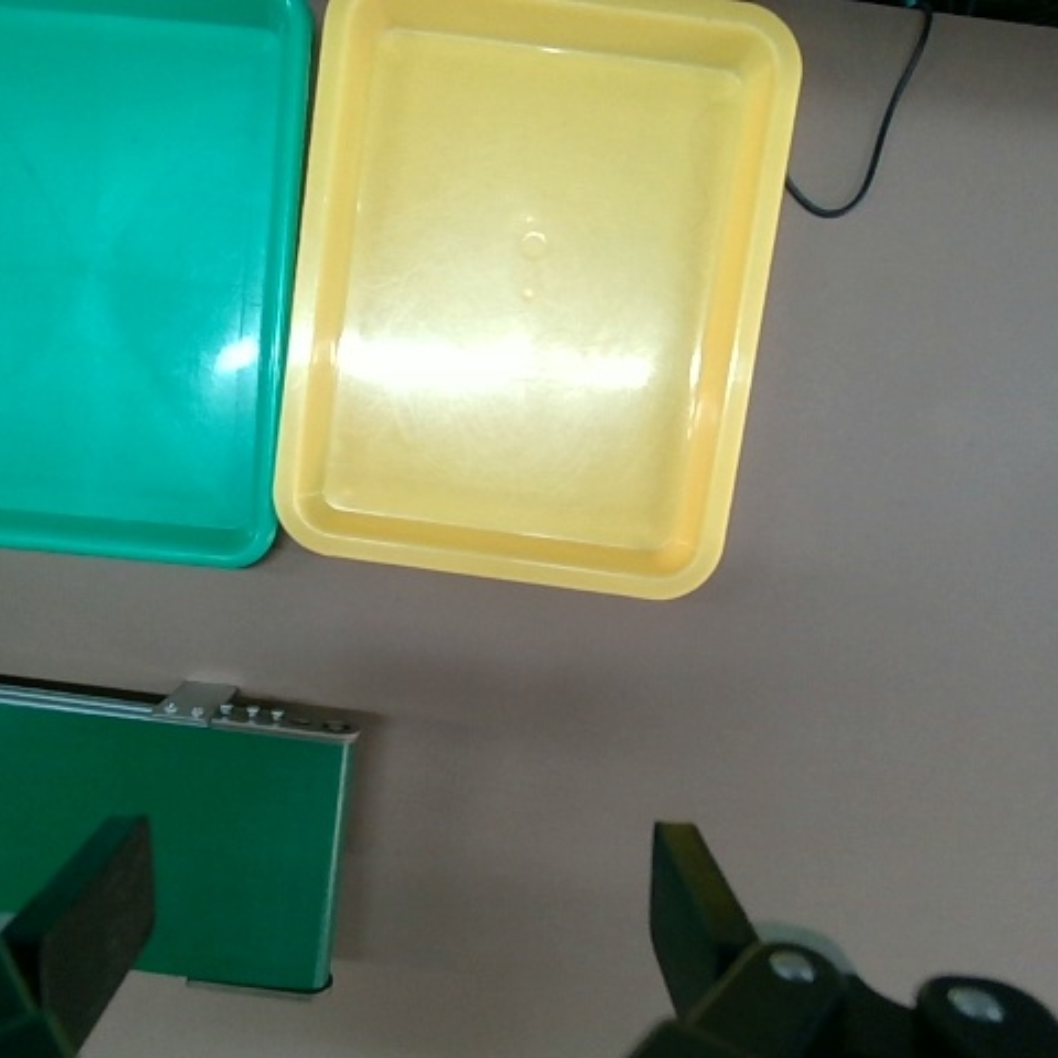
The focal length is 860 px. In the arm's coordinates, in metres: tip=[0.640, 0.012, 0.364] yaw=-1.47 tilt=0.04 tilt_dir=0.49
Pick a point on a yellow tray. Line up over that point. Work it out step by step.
Yellow tray: at (545, 177)
Where the gripper would land: (453, 584)
Offset right in the image: about 0.057 m
Offset up in the image: about 0.242 m
Image right, in the arm's axes = (cos(yaw), sin(yaw)) = (cos(-1.47), sin(-1.47)) = (0.101, -0.995)
Image up, in the arm's axes = (-sin(yaw), cos(yaw)) = (0.995, 0.101)
Move = offset right * image right + offset up * image up = 0.057 * (0.101, -0.995) + 0.242 * (0.995, 0.101) = (0.247, -0.032) m
Target = tip + move = (0.640, 0.012) + (0.247, -0.032) = (0.887, -0.020) m
Distance to move = sqrt(0.247^2 + (-0.032)^2) = 0.249 m
Lined up before the move (within 0.02 m)? 0.249 >= 0.02, so no
